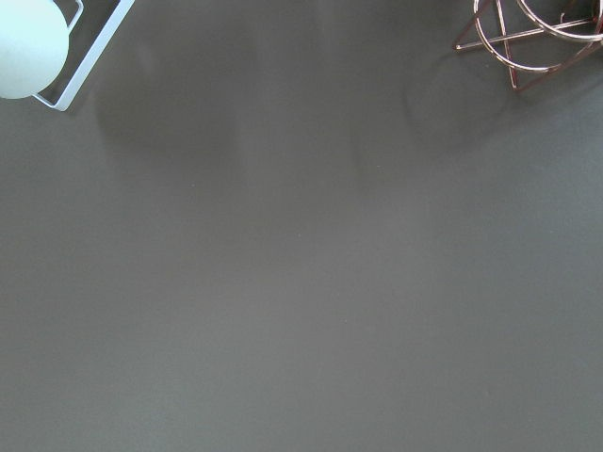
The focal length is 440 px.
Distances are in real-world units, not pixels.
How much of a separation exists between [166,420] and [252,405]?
3.12 inches

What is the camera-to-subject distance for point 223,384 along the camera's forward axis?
38.4 centimetres

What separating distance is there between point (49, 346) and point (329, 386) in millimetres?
252

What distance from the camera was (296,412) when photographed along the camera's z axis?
382 millimetres

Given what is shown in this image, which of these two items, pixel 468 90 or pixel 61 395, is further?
pixel 61 395

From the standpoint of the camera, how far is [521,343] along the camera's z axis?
36.8cm

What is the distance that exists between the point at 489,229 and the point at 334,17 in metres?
0.22

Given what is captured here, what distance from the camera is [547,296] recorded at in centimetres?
36.5

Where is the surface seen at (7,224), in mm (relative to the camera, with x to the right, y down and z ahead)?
(-262, -4, 387)

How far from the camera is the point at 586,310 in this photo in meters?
0.36

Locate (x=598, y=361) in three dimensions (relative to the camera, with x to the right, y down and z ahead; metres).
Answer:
(0.249, 0.111, 0.365)

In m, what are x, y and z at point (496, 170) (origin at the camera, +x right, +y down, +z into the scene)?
(0.161, -0.048, 0.363)

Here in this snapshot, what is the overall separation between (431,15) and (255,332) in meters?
0.30

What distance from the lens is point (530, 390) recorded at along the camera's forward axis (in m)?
0.37

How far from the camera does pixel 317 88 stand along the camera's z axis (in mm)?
368

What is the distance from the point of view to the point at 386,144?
367 millimetres

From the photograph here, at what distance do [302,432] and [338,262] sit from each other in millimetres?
153

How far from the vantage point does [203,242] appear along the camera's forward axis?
379 millimetres

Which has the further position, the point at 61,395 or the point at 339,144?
the point at 61,395

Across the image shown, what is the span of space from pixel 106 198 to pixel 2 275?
120 millimetres

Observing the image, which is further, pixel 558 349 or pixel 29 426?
pixel 29 426
